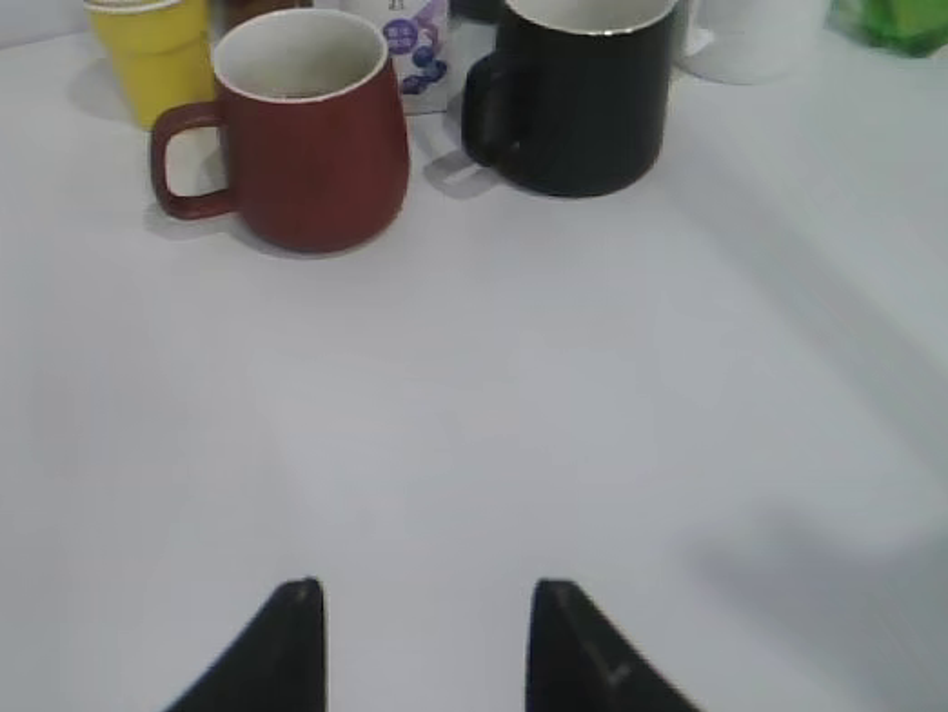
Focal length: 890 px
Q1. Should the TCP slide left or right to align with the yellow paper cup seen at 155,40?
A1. Left

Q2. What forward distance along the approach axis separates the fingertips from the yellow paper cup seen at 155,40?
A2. 390 millimeters

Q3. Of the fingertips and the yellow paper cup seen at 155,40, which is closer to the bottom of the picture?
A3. The fingertips

